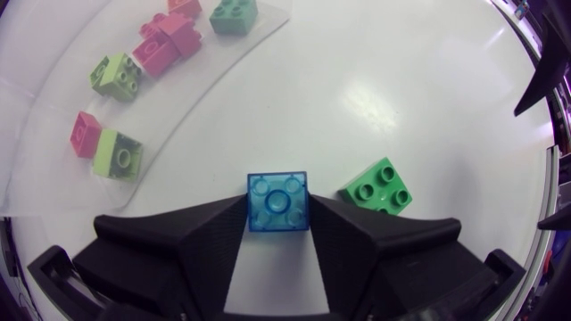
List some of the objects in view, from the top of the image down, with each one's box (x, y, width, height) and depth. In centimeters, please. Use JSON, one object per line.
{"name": "teal toy brick", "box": [210, 0, 48, 35], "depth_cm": 13.7}
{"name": "red toy brick", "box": [157, 12, 44, 46], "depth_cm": 12.4}
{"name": "red toy brick", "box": [139, 13, 27, 26], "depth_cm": 14.0}
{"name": "red toy brick", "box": [133, 32, 47, 45], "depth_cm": 12.8}
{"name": "teal toy brick", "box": [89, 54, 53, 48], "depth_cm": 11.9}
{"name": "lime green toy brick", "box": [93, 129, 50, 53], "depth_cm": 10.3}
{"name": "teal toy brick", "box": [339, 158, 73, 57], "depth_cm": 9.9}

